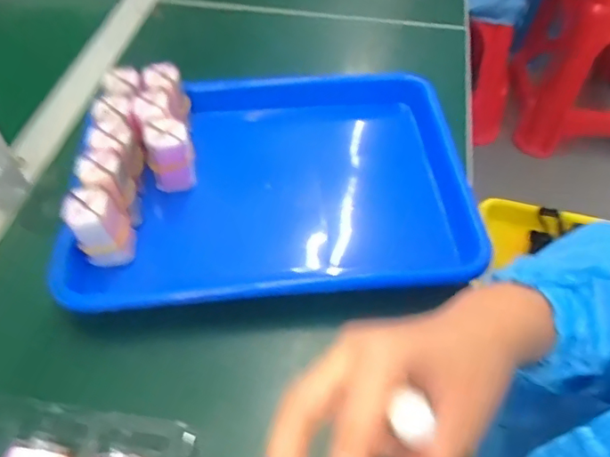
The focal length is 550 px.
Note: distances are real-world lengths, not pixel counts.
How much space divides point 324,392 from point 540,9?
1.543 metres

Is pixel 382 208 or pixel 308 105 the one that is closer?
pixel 382 208

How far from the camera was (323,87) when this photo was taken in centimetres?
54.4

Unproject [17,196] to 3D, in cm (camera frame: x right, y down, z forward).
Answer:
(-23.3, -2.6, 44.4)

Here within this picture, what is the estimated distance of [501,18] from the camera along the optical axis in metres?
1.294

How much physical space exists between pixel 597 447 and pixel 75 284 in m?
0.339

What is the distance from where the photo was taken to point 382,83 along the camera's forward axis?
54.2 cm

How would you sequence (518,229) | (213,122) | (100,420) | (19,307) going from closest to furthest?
(100,420), (19,307), (213,122), (518,229)

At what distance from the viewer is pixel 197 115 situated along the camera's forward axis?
526mm

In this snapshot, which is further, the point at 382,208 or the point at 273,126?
the point at 273,126

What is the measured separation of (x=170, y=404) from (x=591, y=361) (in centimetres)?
27.9

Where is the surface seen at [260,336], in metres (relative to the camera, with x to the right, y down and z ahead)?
(-0.034, 0.082, 0.416)

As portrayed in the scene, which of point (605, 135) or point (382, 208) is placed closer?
point (382, 208)

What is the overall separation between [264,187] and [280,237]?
0.060 meters

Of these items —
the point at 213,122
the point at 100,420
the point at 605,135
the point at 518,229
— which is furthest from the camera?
the point at 605,135

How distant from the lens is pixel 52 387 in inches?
16.28

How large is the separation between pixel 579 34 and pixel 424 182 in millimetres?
1369

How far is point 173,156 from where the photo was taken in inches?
17.50

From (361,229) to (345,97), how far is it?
6.38 inches

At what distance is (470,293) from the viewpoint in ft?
1.030

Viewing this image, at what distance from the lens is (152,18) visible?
66.9 cm

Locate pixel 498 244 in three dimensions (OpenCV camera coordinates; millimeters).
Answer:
(287, 23, 813)

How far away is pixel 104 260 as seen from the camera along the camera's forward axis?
0.423m
